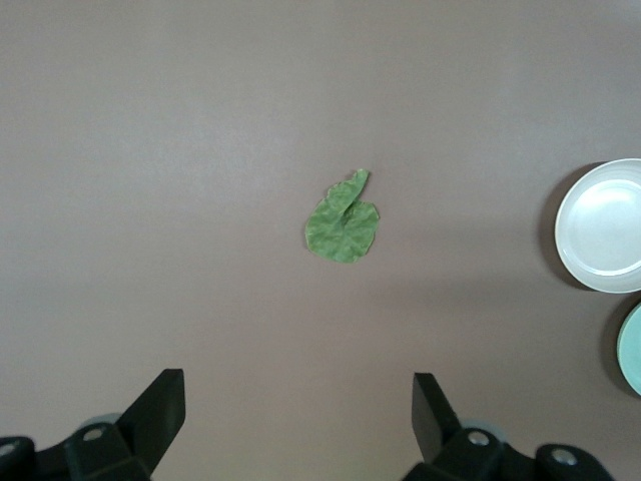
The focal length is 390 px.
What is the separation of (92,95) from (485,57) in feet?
1.95

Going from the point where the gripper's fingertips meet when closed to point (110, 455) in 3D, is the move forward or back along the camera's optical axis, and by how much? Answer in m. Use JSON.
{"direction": "back", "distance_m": 0.069}

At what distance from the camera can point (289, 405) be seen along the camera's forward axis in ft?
2.13

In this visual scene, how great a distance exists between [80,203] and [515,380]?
0.76 m

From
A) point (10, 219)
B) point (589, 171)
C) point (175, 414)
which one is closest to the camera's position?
point (175, 414)

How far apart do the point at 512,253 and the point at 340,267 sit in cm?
26.8

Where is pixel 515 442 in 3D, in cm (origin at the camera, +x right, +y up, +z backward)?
(32.1, -33.1, -64.4)

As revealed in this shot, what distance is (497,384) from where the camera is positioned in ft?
2.07

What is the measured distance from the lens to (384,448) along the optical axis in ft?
2.15

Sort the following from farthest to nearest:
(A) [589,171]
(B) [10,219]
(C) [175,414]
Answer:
(B) [10,219], (A) [589,171], (C) [175,414]

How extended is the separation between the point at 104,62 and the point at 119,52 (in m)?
0.03

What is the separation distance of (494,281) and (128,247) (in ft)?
1.92

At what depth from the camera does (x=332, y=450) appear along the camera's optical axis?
0.66 metres

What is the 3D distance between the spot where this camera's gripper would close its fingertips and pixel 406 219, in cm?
46.8

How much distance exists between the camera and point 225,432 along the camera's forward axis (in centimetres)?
66.3

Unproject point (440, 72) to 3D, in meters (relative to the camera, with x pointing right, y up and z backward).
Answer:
(0.171, 0.253, -0.567)

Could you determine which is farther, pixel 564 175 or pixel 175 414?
pixel 564 175

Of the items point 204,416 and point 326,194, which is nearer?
point 326,194

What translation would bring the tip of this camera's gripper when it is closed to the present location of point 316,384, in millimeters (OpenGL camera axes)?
(-1, -169, -479)

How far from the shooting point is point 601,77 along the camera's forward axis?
559mm

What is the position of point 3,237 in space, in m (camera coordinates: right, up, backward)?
(-0.523, 0.011, -0.629)

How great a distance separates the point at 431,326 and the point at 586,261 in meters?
0.25

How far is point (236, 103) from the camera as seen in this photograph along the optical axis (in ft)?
1.92

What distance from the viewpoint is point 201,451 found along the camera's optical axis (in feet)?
2.20

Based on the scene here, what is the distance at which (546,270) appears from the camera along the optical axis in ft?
1.97

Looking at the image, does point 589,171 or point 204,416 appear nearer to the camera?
point 589,171

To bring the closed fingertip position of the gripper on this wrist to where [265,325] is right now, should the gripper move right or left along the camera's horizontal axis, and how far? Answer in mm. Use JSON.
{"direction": "left", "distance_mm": 84}
